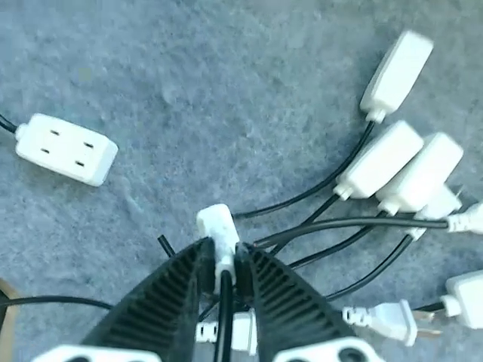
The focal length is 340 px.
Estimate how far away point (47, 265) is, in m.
0.21
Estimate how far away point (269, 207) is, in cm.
22.0
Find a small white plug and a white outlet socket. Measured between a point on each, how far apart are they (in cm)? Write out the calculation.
Small white plug: pixel (214, 224), depth ≈ 14.4 cm
White outlet socket: pixel (66, 150), depth ≈ 20.2 cm
Difference in the image plane ≈ 10.0 cm
Depth difference = 20.2 − 14.4 = 5.8 cm
Total distance = √(difference in the image plane² + depth difference²) = √(10.0² + 5.8²) = 11.6 cm
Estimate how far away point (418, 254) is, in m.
0.22
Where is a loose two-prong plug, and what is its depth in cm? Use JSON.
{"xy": [389, 320], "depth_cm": 19.0}
